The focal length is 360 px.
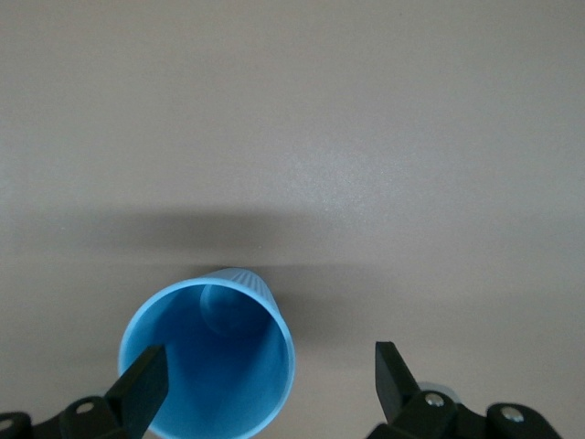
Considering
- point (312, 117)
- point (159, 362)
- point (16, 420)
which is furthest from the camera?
point (312, 117)

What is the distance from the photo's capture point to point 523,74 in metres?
0.274

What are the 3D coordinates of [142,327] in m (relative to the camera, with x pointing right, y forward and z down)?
(-0.080, 0.184, 0.056)

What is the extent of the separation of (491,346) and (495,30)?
250 mm

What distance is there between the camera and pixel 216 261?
27.3cm

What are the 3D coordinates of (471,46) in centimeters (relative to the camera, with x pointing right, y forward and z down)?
(13.7, 27.2, -13.5)

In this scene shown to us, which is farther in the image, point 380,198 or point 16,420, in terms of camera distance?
point 380,198

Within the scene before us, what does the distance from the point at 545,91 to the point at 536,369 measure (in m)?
0.225

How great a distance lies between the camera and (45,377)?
10.74 inches

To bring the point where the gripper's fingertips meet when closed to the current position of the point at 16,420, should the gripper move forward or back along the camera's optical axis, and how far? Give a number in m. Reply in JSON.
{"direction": "back", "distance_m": 0.067}

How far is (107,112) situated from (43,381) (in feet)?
0.704

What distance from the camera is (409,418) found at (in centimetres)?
9.5

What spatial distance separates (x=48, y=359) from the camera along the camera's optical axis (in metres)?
0.272

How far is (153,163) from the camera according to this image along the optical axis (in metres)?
0.267

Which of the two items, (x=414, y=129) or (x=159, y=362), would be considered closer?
(x=159, y=362)

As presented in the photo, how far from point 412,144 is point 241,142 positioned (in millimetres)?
132

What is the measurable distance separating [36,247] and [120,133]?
0.108 meters

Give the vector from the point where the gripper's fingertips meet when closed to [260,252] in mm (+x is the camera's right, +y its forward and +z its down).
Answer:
(-16, 110, -35)

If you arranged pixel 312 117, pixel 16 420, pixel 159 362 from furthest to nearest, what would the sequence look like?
pixel 312 117 → pixel 159 362 → pixel 16 420

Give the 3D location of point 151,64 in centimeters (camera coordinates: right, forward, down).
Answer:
(-10.8, 26.3, -11.7)

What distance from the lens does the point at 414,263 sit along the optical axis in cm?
27.9

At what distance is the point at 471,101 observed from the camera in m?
0.274

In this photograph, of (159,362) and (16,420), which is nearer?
(16,420)

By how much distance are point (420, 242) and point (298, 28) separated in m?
0.190

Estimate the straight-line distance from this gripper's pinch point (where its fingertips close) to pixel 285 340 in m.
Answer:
0.011

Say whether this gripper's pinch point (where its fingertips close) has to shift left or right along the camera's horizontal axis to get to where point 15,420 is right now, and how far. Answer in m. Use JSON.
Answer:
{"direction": "left", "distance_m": 0.066}

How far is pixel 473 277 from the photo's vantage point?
28.2 centimetres
